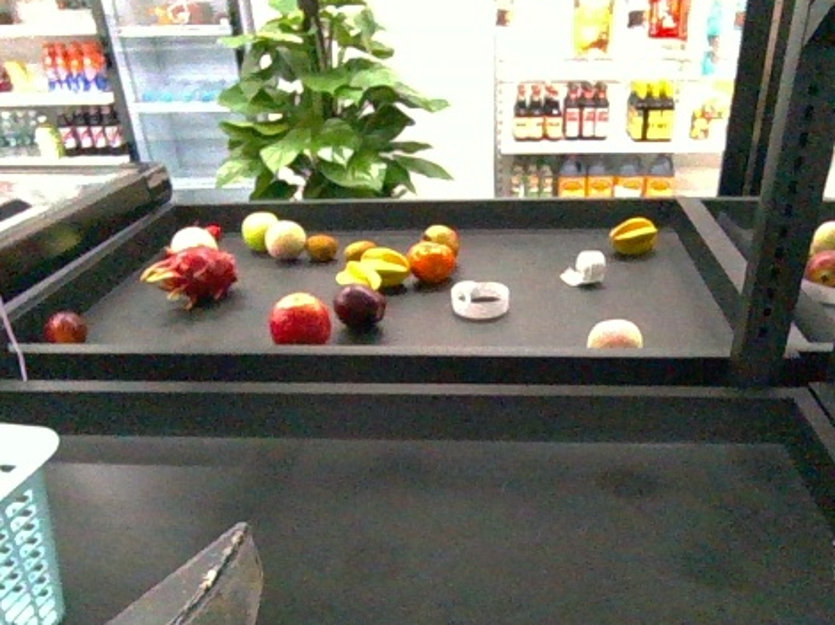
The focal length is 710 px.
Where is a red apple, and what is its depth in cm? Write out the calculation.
Pixel: (299, 320)
Edges: (270, 318), (329, 318)
Size in pixels = 329 - 270 = 59 px
True size ≈ 8.9 cm
Depth = focal length * true size / size in pixels = 710 * 8.9 / 59 = 107.1 cm
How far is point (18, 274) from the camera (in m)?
1.155
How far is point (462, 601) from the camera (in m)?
0.669
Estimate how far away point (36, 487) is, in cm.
55.8
